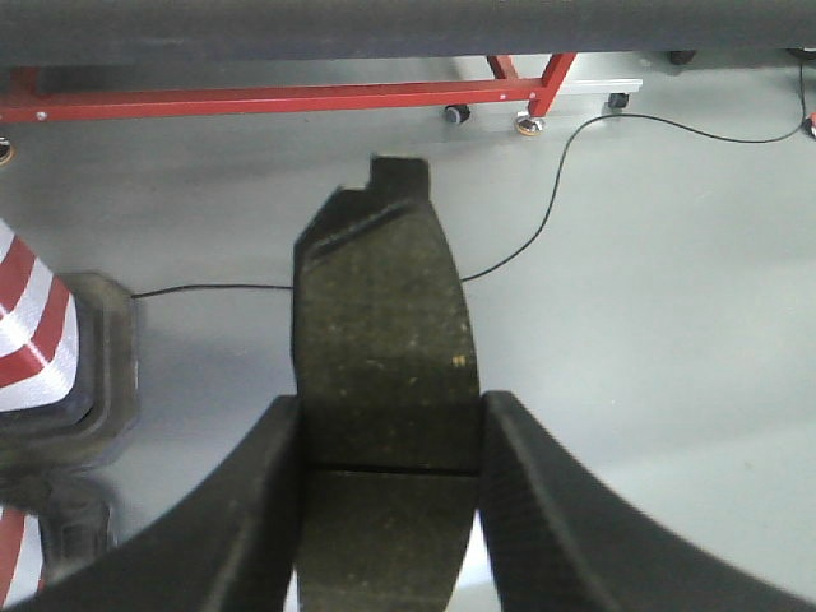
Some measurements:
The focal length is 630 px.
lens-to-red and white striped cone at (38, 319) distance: 92 cm
